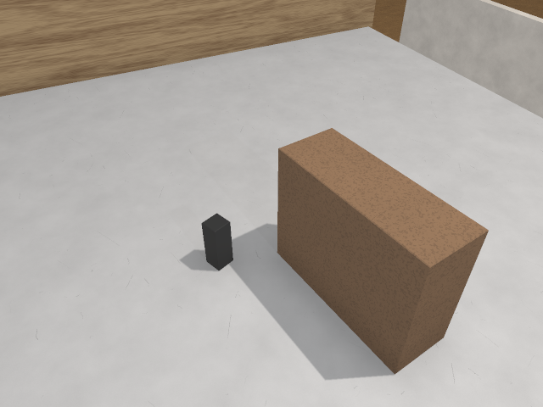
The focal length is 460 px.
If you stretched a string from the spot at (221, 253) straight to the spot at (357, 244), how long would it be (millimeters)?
180 mm.
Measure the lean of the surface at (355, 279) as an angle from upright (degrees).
0 deg.
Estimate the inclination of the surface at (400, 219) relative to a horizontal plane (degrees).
0 deg.
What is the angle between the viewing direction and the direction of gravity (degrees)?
50 deg.
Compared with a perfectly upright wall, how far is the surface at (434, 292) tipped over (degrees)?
0 deg.
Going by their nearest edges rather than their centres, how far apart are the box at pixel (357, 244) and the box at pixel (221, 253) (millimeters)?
55 mm.
